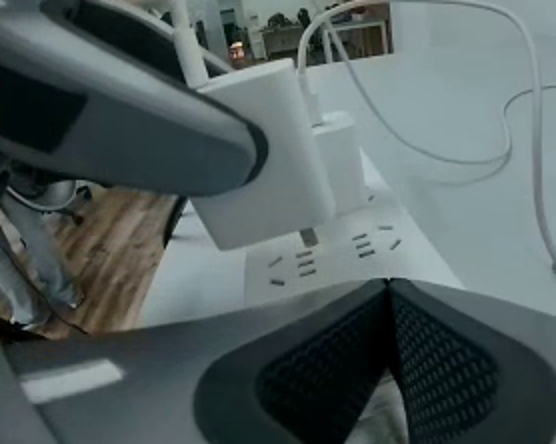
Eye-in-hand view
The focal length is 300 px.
[request] How much farther off is the point at (423, 63) than the point at (327, 257)? I need it in centimeters. Roughly is fine.
[reply] 42 cm
[request] How much farther off is the point at (187, 265) than the power strip near (333, 259)? I need it in centimeters. Roughly is fine.
[reply] 7 cm
[request] How much farther off is the point at (365, 209) than the point at (533, 297)? I need it in centimeters. Roughly is fine.
[reply] 5 cm
